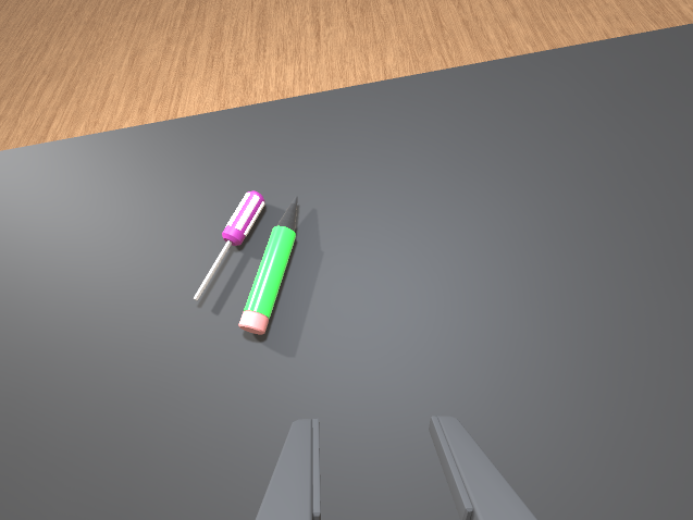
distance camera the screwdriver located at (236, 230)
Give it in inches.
10.6 in.
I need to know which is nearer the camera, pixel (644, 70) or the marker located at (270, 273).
The marker located at (270, 273).
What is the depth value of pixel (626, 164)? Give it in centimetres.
27.3 cm.
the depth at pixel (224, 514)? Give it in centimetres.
19.8 cm.
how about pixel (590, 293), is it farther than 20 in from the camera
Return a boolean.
False
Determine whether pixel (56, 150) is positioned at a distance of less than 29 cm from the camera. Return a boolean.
False
